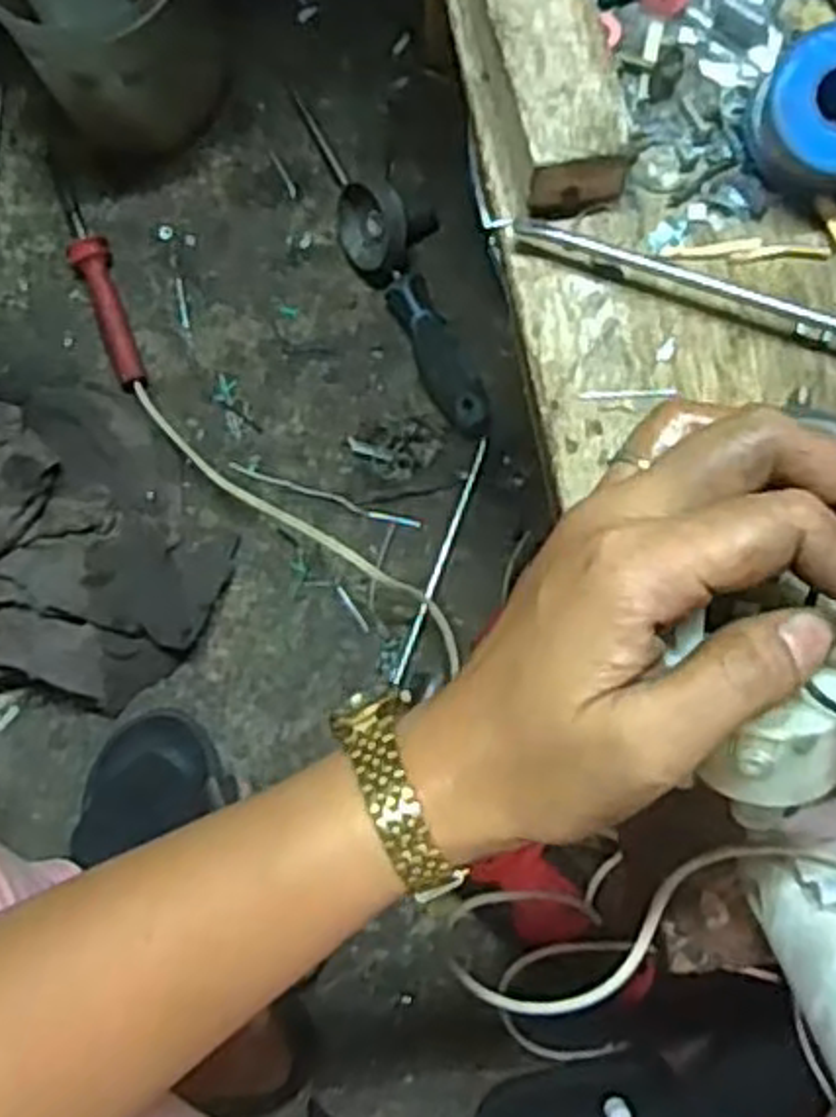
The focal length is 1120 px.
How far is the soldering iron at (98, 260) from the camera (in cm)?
79.5
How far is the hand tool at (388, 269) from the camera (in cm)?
76.2
